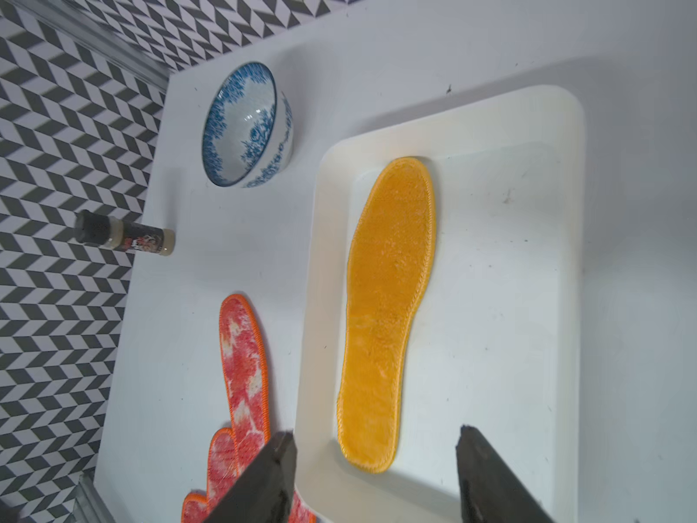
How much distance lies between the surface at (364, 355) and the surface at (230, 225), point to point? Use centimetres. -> 25.0
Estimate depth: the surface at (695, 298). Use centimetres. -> 15.0
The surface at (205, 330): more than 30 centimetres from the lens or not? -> yes
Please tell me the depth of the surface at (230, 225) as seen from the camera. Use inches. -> 15.1
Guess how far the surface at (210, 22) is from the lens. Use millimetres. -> 416
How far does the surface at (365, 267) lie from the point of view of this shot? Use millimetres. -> 249
